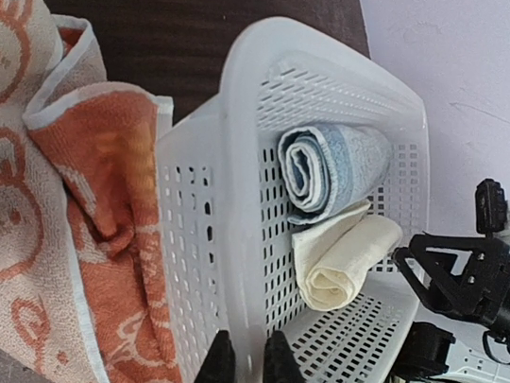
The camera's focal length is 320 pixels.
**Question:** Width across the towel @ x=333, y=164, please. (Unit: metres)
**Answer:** 0.073

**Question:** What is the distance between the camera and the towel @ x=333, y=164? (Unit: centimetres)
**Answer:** 24.2

